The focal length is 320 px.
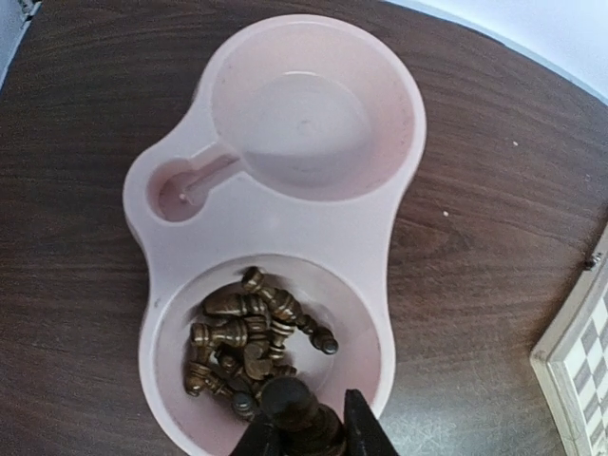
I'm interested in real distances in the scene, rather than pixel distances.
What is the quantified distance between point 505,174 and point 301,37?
213 millimetres

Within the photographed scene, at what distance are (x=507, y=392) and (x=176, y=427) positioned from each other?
0.901ft

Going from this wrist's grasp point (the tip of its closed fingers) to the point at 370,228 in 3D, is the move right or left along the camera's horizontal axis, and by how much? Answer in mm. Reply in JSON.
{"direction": "right", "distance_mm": 29}

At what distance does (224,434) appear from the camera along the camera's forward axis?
159mm

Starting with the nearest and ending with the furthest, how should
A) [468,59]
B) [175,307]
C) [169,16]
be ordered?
[175,307] → [169,16] → [468,59]

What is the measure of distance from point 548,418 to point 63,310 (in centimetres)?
46.3

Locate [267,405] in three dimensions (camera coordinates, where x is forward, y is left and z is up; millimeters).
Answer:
(68, 11, -40)

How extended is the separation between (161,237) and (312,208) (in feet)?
0.256

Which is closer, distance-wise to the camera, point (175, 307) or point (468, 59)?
point (175, 307)

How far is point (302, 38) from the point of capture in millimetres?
186

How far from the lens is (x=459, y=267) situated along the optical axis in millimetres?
235

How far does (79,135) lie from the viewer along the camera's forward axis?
18.8cm

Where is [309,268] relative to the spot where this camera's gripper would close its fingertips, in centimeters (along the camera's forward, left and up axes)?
(7.3, 0.3, 3.7)

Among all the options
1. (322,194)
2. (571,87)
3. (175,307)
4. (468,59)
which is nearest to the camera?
(175,307)

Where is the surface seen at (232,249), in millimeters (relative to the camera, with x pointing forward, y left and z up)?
(153, 39, -6)

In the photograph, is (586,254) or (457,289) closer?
(457,289)

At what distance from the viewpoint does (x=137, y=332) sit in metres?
0.185

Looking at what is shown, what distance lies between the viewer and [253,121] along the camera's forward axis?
204mm

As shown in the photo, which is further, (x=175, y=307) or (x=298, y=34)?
(x=298, y=34)

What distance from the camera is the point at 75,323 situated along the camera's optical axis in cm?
17.5

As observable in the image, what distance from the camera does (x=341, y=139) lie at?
21.7cm

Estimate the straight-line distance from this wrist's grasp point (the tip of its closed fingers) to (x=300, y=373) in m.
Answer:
0.112

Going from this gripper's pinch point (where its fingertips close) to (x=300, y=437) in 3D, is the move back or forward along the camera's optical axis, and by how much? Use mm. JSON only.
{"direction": "back", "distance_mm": 22}

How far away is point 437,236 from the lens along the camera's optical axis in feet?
0.767

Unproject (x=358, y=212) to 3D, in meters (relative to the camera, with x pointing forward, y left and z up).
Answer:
(0.168, -0.024, 0.013)

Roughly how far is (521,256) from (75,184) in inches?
14.61

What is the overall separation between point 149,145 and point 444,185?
22.5 cm
